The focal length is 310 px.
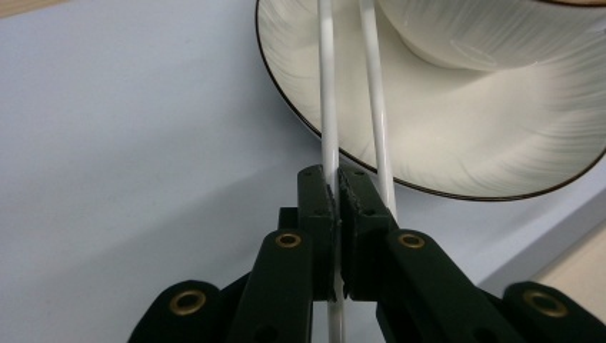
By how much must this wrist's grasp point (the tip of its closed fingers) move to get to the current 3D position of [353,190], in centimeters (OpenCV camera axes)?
(0.5, -0.2, -2.6)

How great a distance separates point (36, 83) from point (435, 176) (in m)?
0.20

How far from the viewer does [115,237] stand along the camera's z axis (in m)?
0.13

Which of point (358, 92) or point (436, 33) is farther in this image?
point (358, 92)

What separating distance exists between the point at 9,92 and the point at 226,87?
0.346 feet

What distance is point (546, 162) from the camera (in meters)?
0.14

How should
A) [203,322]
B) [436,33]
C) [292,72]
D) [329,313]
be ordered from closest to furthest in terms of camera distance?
[203,322]
[329,313]
[436,33]
[292,72]

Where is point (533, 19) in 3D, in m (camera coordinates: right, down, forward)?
(0.079, -0.052, 0.105)

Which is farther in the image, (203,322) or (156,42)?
(156,42)

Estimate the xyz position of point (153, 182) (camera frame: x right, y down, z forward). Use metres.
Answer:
(-0.069, 0.005, 0.143)

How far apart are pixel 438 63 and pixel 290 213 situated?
0.12 metres

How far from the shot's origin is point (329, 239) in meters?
0.08

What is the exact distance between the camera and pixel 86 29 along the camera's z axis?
169mm

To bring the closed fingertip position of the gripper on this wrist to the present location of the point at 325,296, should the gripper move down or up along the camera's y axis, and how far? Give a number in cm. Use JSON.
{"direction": "down", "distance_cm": 2.5}

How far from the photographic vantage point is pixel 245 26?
0.18 metres

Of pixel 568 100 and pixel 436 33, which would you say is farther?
pixel 568 100

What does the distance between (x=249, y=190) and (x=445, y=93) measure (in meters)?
0.12

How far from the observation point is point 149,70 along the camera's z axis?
0.535 ft

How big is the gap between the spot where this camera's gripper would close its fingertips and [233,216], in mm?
51

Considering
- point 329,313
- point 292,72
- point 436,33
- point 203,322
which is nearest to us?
point 203,322

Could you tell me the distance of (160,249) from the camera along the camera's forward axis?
0.13 meters

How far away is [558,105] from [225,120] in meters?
0.17

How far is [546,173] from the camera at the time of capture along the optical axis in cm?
13.4

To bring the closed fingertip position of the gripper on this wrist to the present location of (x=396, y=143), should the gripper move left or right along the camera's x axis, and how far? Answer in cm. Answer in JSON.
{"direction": "right", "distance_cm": 3.6}

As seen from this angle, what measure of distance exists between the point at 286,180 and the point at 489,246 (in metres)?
0.10

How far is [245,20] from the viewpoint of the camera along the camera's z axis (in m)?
0.18

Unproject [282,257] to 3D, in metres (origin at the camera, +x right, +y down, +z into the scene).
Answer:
(-0.004, 0.018, 0.066)
